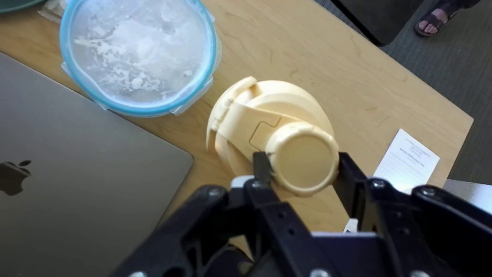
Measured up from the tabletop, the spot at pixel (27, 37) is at 0.00 meters.
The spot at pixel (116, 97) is 0.08 meters above the tabletop.
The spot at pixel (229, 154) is 0.23 meters above the tabletop.
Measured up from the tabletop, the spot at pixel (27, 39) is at 0.00 meters.
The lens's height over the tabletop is 0.41 meters.
